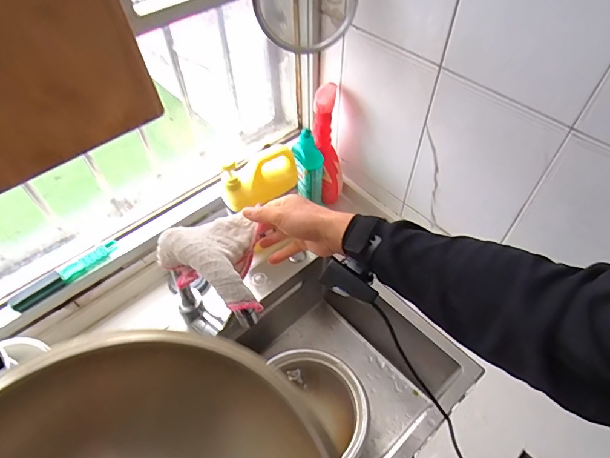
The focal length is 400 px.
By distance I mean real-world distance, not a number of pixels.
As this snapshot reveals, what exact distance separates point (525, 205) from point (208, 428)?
0.577 metres

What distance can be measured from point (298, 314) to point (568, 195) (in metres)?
0.663

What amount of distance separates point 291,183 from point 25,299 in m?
0.496

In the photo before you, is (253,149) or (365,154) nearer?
(365,154)

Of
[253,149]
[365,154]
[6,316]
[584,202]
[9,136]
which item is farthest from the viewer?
[253,149]

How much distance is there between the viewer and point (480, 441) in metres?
0.636

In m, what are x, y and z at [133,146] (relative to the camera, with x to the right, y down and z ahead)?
(-0.338, -0.162, 0.791)

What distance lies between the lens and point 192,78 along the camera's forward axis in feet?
2.618

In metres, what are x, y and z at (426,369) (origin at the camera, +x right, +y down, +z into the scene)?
(0.261, 0.303, 0.864)

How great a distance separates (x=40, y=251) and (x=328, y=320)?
63.6 cm

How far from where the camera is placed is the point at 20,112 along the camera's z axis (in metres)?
0.464

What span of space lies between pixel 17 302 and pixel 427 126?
0.744 meters

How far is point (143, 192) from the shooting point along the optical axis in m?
0.871

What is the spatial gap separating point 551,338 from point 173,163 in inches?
30.81

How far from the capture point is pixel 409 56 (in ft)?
2.047

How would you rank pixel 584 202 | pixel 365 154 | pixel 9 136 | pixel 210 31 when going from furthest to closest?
pixel 365 154
pixel 210 31
pixel 584 202
pixel 9 136

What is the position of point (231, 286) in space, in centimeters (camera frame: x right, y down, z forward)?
(-8.5, 6.6, 46.2)

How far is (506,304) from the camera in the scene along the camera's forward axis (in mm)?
352

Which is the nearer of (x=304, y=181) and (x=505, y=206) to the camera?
(x=505, y=206)

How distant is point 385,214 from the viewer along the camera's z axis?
35.39 inches

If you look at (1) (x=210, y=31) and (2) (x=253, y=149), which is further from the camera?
(2) (x=253, y=149)

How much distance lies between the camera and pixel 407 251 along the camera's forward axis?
423 millimetres

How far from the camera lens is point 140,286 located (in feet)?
2.640
